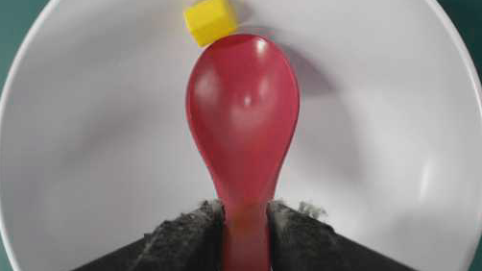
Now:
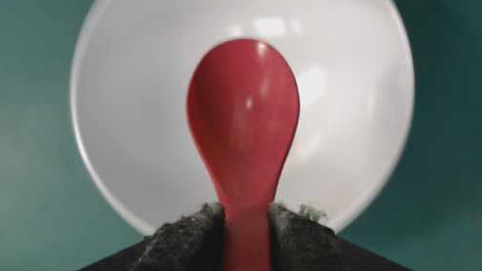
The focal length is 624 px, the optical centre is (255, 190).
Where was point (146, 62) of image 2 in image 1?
[119, 171]
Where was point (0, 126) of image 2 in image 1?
out of view
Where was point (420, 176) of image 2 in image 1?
out of view
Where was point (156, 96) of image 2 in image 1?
[130, 215]
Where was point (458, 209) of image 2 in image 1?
out of view
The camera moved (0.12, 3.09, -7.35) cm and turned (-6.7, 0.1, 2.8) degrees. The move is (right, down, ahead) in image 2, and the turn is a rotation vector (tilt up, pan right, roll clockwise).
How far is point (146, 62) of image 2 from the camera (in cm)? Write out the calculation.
Same point in image 1: (119, 171)
Lens distortion: small
With the camera's turn undone = (119, 171) rotated by (6.7, -0.1, -2.8) degrees = (114, 104)
Shift in y = 104 − 62 = 42 px
Pixels from centre = 104 − 190 = -86 px
Depth = (focal length × move down − pixels from centre × move ahead) / shift = (624 × 3.09 − (-86) × (-7.35)) / 42 = (1928.16 − 632.1) / 42 = 1296.06 / 42 = 30.9 cm
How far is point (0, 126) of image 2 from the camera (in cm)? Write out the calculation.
Same point in image 1: out of view, so can't triangulate
Depth ≈ 34.6 cm
